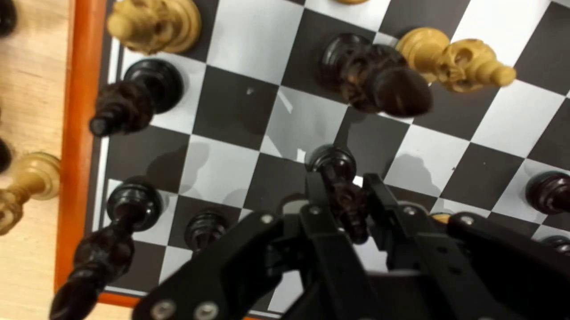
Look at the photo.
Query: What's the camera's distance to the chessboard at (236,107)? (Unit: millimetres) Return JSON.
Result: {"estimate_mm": 178}
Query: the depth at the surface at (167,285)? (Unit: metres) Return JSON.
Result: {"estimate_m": 0.09}
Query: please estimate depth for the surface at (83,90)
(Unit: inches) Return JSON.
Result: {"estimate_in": 7}
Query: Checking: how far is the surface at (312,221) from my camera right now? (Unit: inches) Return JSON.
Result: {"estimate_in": 5}
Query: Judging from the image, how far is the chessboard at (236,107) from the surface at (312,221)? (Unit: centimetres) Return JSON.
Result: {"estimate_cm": 9}
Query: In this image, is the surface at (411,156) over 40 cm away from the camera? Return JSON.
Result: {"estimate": false}
